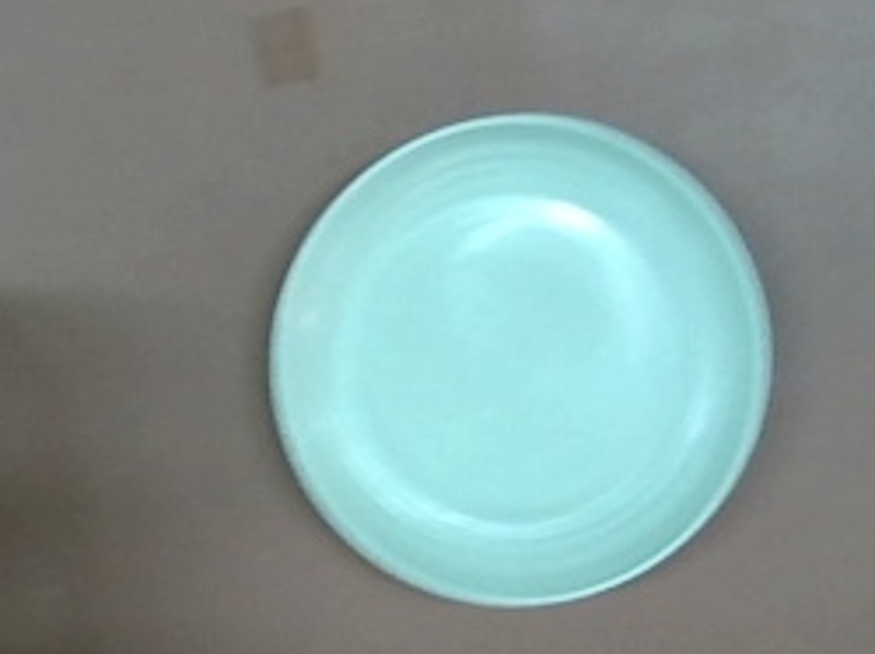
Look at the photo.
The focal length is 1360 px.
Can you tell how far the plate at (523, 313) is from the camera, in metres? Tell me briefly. From where the picture was taken, the plate at (523, 313) is about 0.562 m away.
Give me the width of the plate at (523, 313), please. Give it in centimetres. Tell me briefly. For the plate at (523, 313), the width is 20.3 cm.
